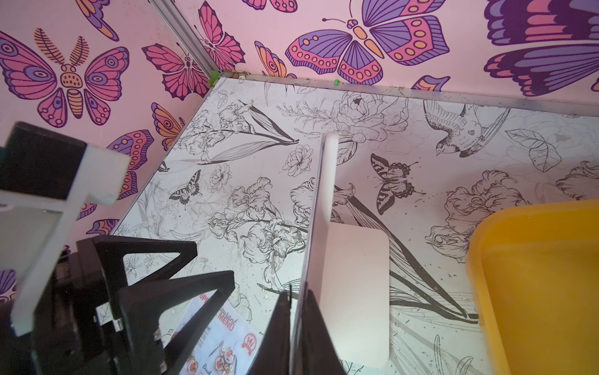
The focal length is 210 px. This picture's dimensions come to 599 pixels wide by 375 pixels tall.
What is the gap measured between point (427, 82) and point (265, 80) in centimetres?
37.0

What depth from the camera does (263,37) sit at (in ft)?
1.54

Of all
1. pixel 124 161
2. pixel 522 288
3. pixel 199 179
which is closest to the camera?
pixel 124 161

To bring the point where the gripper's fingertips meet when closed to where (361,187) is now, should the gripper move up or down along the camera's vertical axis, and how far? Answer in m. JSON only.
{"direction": "up", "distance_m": 0.045}

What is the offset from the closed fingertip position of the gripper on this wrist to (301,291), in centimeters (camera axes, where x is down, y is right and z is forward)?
(-0.4, 0.3, 0.2)

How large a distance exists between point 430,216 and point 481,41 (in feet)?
0.78

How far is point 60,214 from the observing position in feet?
0.34

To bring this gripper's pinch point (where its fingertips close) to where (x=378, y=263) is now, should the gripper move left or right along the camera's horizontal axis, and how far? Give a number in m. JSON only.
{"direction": "right", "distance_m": 0.111}

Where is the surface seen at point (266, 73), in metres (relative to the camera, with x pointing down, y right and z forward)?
(-0.277, -0.074, 0.567)

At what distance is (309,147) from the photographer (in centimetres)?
40.2

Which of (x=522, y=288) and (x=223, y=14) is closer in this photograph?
(x=522, y=288)

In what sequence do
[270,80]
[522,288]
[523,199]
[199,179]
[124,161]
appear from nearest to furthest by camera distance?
[124,161]
[522,288]
[523,199]
[199,179]
[270,80]

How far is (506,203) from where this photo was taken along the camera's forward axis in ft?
0.86

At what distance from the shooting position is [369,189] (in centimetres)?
33.0

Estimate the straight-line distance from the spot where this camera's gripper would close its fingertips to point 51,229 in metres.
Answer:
0.12

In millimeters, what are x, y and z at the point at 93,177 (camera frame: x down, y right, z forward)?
(-3, -107, 113)

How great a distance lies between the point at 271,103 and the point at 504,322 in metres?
0.49

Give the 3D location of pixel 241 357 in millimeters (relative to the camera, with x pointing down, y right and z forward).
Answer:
(225, -73, 294)

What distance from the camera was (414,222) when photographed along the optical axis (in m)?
0.29

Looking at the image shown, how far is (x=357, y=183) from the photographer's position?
34.0 centimetres

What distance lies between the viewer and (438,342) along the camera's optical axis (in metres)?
0.23

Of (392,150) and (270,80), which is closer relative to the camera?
(392,150)

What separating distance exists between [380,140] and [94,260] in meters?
0.37

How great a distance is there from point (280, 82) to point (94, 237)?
18.17 inches

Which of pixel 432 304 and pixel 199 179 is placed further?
pixel 199 179

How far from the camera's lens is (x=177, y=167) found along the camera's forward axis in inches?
20.13

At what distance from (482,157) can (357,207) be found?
18.1cm
